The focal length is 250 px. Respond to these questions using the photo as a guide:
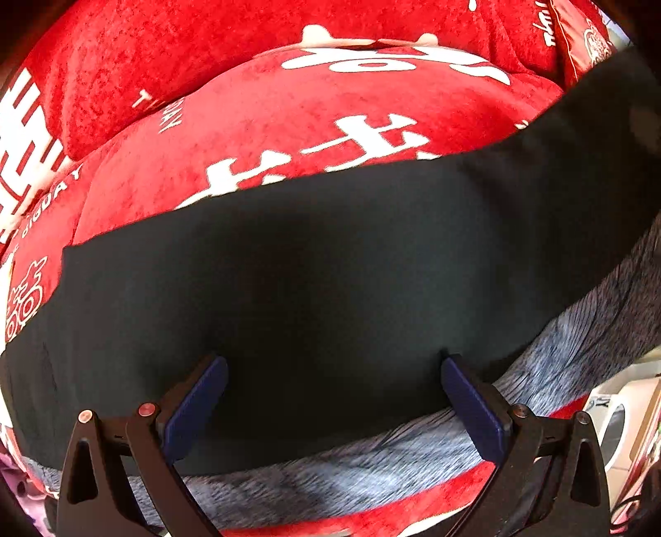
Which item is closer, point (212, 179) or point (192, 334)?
point (192, 334)

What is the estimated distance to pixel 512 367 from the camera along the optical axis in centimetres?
10.7

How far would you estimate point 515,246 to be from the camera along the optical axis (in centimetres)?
12.2

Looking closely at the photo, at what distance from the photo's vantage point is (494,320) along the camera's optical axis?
0.111m

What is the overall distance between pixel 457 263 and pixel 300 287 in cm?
7.9

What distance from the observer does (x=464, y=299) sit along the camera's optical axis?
113mm

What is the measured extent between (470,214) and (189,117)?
0.988ft

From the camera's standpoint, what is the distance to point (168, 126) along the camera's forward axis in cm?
21.7

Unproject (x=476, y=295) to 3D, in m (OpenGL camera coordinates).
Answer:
(0.072, -0.007, -0.113)

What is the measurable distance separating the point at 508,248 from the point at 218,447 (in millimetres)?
188

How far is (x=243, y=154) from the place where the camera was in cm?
16.9

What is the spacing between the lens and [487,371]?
0.105m

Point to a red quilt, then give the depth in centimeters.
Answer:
(288, 123), 18.1 centimeters

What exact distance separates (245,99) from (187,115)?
3.15 inches

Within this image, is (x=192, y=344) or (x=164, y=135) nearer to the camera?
(x=192, y=344)

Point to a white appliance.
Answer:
[620, 421]

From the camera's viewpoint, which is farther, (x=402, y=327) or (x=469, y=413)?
(x=402, y=327)

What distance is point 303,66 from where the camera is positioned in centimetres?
24.0

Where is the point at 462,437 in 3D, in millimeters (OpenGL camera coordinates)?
(62, -75, -94)
